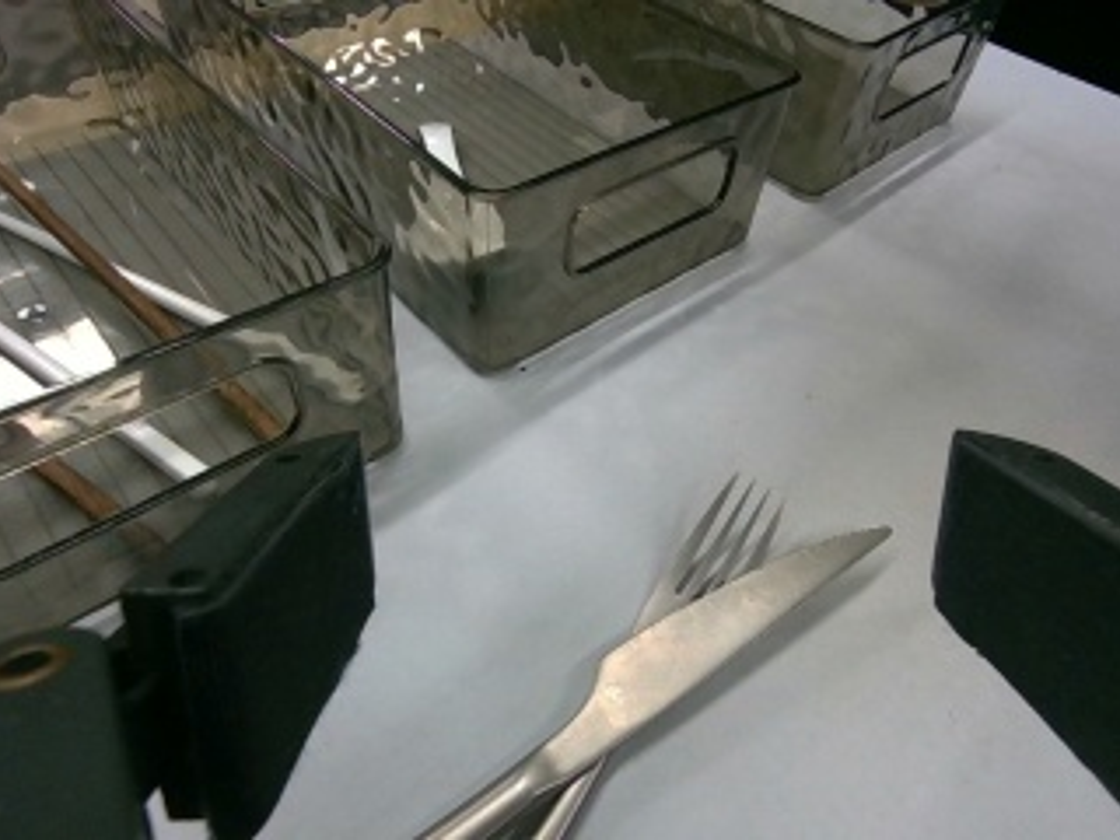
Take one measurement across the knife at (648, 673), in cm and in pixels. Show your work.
True size ≈ 1.9 cm
Edge pixels: (626, 645), (671, 703)
Size in the image = √((671 - 626)² + (703 - 645)²) = 73 px
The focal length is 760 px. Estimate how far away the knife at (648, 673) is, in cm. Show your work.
Distance = focal length × true size / size in the image = 760 × 1.9 / 73 = 19.8 cm
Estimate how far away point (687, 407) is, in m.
0.274
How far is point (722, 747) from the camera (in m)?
0.197
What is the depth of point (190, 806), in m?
0.066
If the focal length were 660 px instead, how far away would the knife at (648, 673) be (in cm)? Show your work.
Distance = focal length × true size / size in the image = 660 × 1.9 / 73 = 17.2 cm
